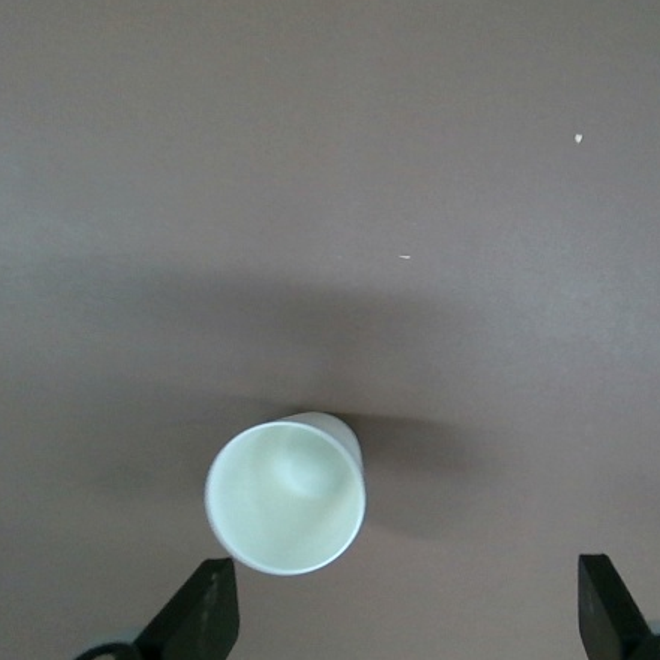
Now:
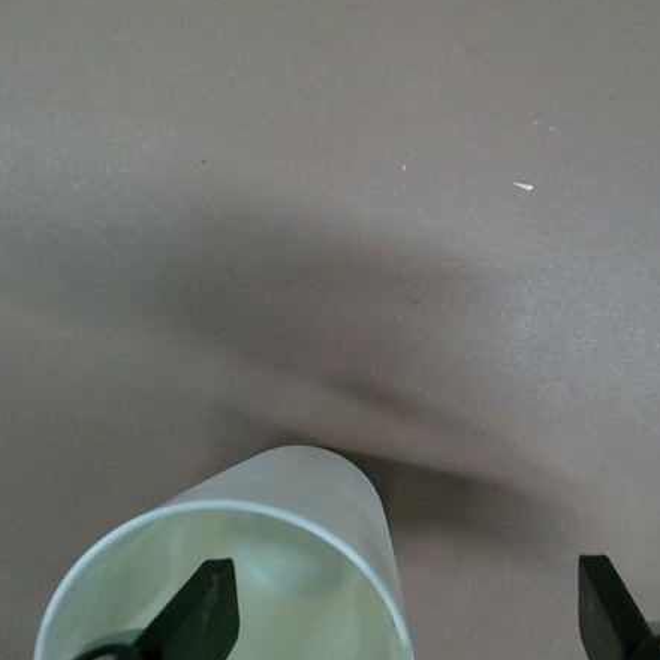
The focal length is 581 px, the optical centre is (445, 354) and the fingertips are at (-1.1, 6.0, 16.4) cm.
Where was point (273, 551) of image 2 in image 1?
[302, 471]
